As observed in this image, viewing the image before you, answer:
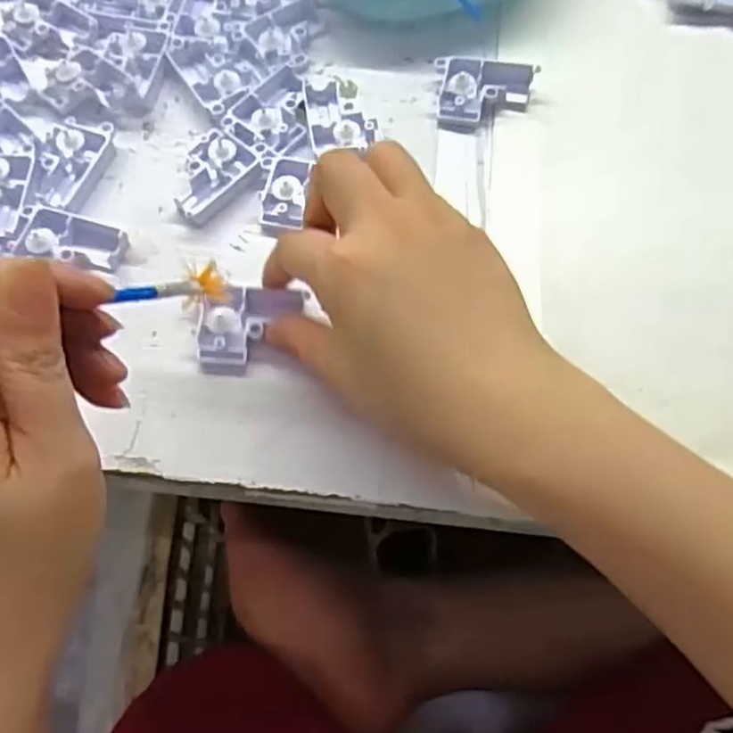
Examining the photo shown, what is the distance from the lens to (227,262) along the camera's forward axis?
34.1cm

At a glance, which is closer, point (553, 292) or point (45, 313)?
point (45, 313)

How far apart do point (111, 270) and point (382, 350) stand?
0.533 ft

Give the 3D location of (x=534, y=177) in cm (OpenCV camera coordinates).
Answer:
(8.4, -9.4, 35.5)

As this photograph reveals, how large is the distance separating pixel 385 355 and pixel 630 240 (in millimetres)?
164

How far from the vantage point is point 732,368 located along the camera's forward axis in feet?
1.052

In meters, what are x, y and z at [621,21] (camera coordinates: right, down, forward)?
(0.142, -0.192, 0.398)

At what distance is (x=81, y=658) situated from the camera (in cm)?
55.5

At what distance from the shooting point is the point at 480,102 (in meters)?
0.363

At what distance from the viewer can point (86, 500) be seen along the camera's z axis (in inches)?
8.52

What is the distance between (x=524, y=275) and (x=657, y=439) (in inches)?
4.69

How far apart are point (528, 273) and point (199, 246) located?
0.158 meters

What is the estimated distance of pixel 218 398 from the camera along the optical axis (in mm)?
315

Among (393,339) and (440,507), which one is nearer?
(393,339)

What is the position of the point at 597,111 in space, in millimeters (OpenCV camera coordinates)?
(121, -134, 374)

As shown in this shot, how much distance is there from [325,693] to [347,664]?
0.024 metres

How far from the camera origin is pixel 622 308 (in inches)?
12.82

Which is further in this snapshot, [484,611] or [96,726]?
[96,726]

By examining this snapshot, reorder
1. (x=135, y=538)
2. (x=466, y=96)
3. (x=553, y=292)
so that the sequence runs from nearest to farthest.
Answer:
(x=553, y=292) < (x=466, y=96) < (x=135, y=538)

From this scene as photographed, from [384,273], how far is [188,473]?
4.99 inches

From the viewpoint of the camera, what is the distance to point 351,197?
0.260 m

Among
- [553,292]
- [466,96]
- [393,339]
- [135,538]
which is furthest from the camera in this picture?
[135,538]

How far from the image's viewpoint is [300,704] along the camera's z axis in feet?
1.583
